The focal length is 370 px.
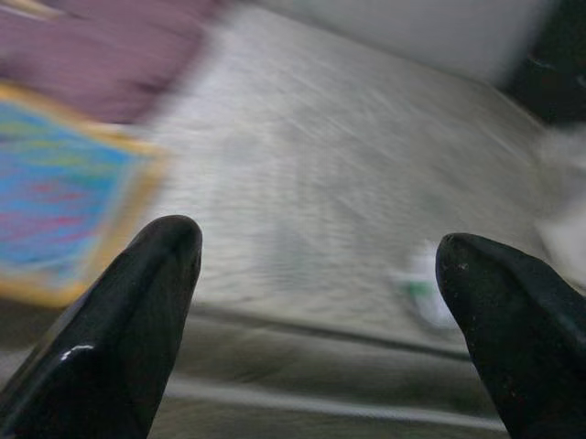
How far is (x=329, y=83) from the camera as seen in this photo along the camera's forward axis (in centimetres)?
74.7

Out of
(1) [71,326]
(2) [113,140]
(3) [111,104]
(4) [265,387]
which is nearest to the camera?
(1) [71,326]

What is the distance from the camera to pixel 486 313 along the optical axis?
7.9 cm

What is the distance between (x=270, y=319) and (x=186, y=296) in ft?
0.70

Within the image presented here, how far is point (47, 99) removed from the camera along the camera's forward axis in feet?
1.21

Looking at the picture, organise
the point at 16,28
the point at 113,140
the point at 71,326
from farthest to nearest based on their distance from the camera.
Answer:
the point at 16,28 → the point at 113,140 → the point at 71,326

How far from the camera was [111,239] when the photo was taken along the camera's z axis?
0.937ft

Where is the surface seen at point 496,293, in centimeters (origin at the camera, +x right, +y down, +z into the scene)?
(4.1, 1.5, 7.6)

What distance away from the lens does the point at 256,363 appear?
29.6 cm

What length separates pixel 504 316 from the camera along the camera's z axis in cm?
7.3

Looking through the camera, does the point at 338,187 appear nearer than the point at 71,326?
No

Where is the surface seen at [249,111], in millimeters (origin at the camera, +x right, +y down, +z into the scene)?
(-69, -159, 542)

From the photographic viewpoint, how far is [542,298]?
0.07m

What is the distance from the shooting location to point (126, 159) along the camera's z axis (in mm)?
340

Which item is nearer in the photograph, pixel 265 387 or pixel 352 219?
pixel 265 387

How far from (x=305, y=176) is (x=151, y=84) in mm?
237

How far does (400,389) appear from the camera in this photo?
1.071ft

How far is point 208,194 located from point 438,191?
339 mm

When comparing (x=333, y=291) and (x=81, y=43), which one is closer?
(x=333, y=291)

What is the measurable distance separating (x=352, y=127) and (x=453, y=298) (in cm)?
55.2

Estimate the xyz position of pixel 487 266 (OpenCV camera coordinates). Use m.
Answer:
(0.041, 0.010, 0.079)

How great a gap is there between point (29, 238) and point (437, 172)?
538 millimetres

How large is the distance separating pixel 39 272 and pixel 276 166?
273 mm
